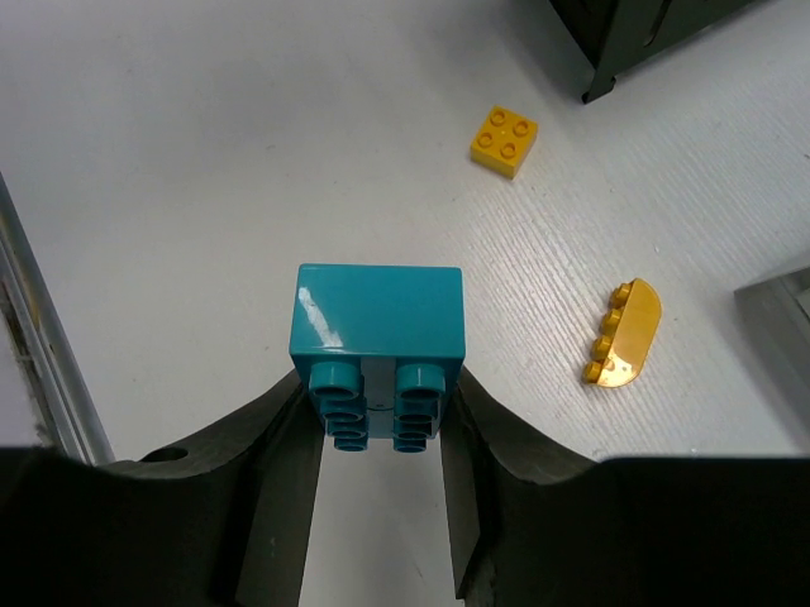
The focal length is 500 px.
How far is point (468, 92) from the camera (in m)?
0.34
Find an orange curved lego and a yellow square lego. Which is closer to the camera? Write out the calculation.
Orange curved lego: pixel (622, 333), depth: about 26.8 cm
Yellow square lego: pixel (503, 141), depth: about 30.7 cm
Compare the depths: 26.8 < 30.7
Closer to the camera: orange curved lego
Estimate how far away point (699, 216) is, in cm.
29.9
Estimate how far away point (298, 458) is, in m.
0.10
